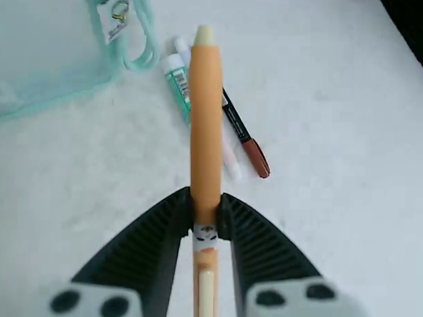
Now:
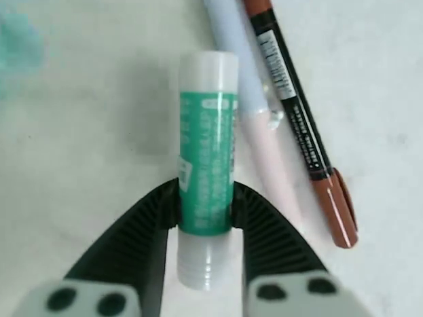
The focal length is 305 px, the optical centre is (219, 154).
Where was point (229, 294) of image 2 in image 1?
hidden
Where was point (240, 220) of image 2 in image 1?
on the gripper
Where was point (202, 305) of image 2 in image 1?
hidden
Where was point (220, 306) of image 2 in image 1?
hidden
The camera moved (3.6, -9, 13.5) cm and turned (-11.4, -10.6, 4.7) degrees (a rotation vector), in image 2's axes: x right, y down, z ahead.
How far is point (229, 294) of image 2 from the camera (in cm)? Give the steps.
Same point in image 1: hidden, so can't triangulate
Depth ~ 18.8 cm
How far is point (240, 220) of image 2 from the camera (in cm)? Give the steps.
Same point in image 1: it moves with the camera, so can't triangulate
Depth ~ 12.3 cm
